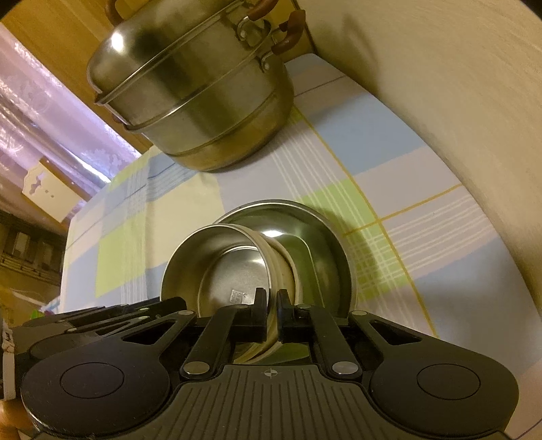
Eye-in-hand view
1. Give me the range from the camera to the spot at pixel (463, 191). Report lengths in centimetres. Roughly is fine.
23 centimetres
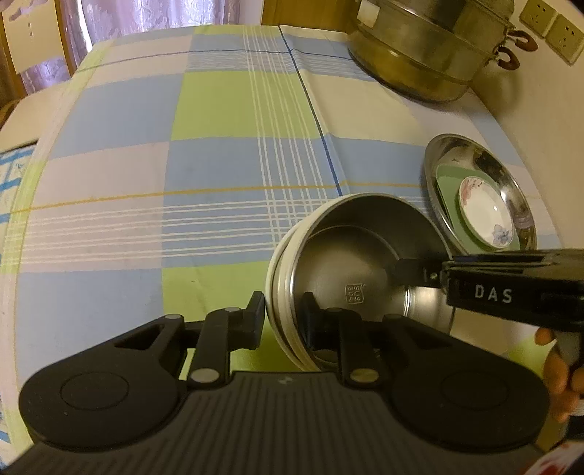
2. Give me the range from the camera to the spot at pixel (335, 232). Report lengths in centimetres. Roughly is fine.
18 centimetres
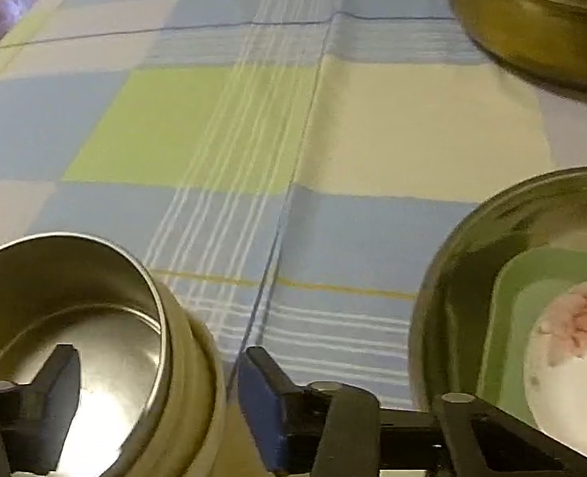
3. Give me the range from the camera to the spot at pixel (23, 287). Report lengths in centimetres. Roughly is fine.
21 centimetres
